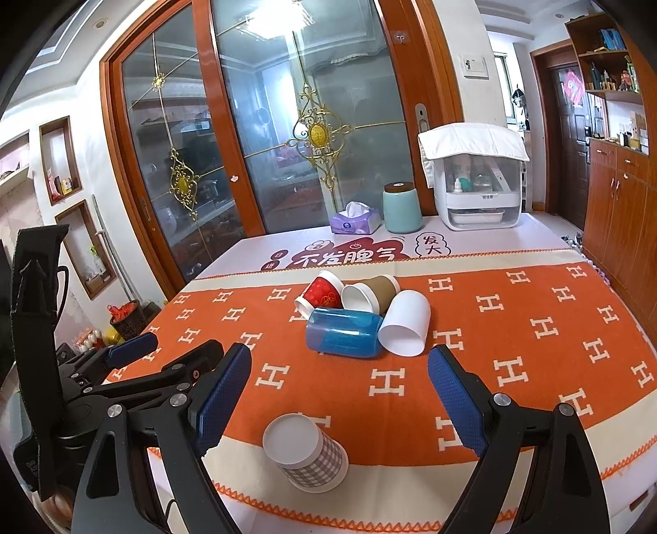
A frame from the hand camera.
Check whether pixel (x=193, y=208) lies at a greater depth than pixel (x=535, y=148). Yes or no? No.
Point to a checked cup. (x=306, y=452)
